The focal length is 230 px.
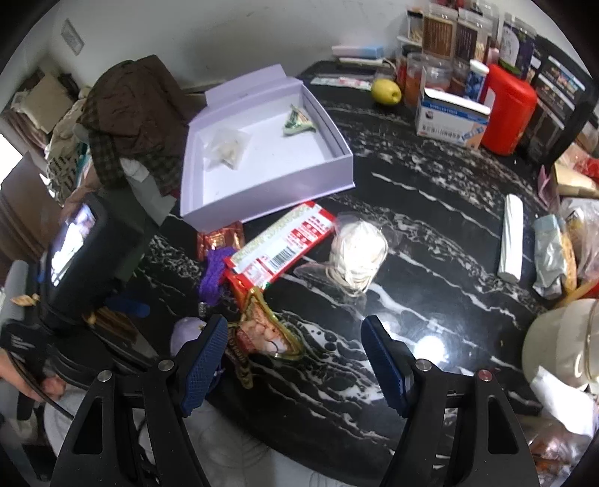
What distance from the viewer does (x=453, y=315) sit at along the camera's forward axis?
203 millimetres

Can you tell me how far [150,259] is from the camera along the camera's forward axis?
0.314 meters

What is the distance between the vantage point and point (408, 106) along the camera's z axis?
0.325 m

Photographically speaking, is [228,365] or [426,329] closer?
[426,329]

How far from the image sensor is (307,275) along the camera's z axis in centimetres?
25.5

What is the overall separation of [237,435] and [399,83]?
0.652m

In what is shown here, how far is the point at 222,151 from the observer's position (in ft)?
1.133

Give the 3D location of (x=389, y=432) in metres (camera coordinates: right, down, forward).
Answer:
(0.097, 0.183, 0.173)

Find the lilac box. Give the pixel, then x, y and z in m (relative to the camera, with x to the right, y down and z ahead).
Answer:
(339, 144), at (0.055, -0.142, 0.265)

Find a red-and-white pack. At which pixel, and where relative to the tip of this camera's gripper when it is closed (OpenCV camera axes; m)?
(285, 245), offset (-0.013, -0.048, 0.120)

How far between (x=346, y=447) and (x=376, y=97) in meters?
0.517

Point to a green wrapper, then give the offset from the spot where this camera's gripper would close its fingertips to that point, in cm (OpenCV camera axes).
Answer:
(298, 121), offset (0.3, -25.0, 19.4)

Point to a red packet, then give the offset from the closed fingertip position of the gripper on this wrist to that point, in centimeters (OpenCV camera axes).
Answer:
(221, 239), offset (-9.6, -5.7, 15.5)

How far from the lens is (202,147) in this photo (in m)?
0.368

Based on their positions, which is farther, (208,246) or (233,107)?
(233,107)

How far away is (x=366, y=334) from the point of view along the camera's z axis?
10.9cm

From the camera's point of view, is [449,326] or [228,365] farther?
[228,365]

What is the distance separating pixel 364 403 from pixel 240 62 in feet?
3.166

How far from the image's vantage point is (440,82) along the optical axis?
0.240m

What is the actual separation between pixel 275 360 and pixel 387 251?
16.9 cm

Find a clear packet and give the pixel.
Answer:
(227, 149)

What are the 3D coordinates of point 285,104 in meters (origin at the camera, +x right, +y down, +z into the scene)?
(-0.019, -0.275, 0.356)

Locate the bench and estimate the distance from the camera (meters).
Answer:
[431, 232], 0.243 meters
